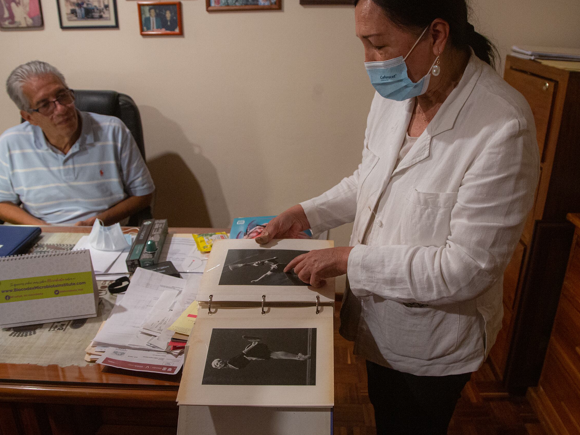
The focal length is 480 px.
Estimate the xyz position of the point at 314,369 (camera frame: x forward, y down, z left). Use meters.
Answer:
(0.87, 0.27, -0.04)

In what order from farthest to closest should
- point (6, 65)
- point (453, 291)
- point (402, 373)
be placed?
point (6, 65)
point (402, 373)
point (453, 291)

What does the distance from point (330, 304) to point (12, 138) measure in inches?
63.6

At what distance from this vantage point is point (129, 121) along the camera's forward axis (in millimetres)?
2105

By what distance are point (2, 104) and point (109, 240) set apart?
134 centimetres

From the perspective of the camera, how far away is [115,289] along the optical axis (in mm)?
1329

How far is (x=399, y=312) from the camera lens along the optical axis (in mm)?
1051

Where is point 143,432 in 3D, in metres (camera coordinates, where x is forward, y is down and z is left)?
(1.26, 0.55, 0.38)

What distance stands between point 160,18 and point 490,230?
186 cm

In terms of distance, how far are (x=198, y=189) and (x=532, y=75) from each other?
1.61 m

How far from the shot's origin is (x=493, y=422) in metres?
1.85

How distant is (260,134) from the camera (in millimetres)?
2369

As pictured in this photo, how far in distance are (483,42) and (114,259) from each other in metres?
1.20

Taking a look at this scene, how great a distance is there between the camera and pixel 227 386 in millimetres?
840

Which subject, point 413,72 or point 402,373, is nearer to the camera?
point 413,72

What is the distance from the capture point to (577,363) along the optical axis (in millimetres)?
1645

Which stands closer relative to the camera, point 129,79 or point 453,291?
point 453,291

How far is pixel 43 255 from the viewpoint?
1.18 m

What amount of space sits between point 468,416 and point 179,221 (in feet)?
5.43

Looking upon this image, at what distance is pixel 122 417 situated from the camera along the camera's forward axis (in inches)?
49.7

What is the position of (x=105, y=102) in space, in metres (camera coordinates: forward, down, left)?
(2.06, -0.49, 0.78)

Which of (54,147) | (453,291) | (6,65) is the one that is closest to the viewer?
(453,291)

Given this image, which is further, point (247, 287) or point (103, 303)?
point (103, 303)
